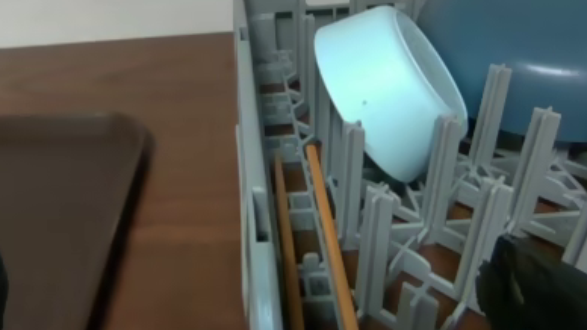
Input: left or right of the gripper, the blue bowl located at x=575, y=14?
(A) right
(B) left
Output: (A) right
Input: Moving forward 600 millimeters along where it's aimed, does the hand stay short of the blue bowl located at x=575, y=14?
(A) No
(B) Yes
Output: (A) No
